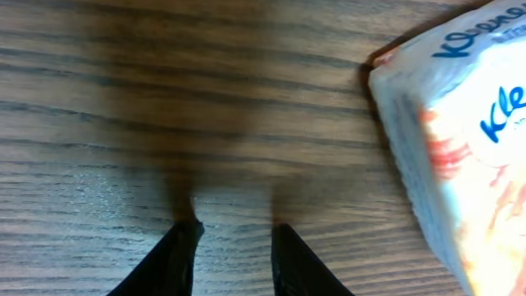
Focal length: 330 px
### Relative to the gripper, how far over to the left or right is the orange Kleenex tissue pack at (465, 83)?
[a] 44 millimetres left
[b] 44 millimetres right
b

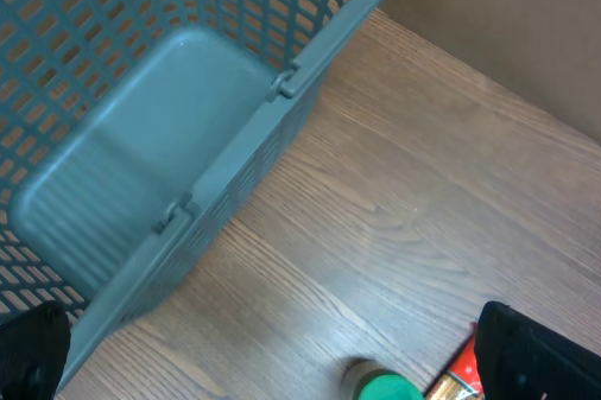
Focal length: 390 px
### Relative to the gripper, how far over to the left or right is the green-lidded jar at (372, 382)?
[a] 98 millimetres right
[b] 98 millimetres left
a

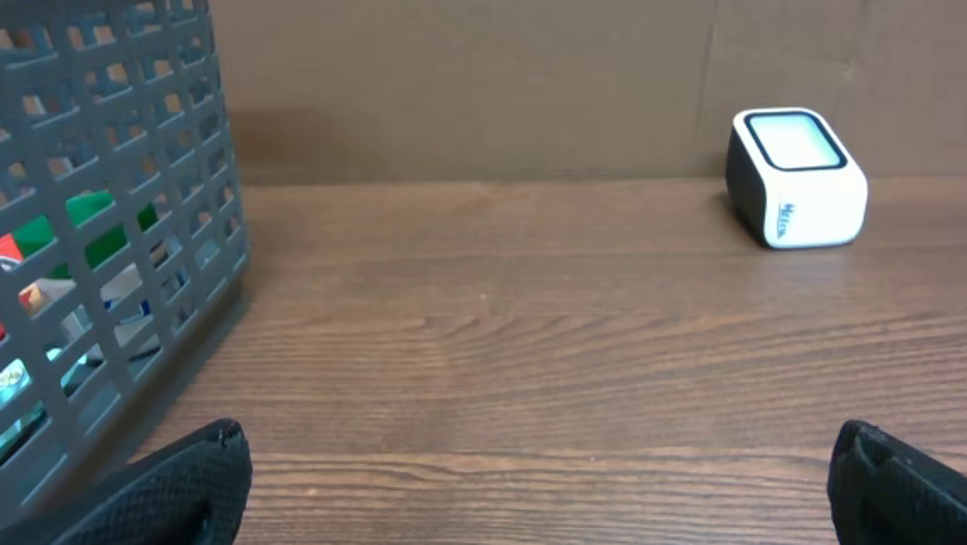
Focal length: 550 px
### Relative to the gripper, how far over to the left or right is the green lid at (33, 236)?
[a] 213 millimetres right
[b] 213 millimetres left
b

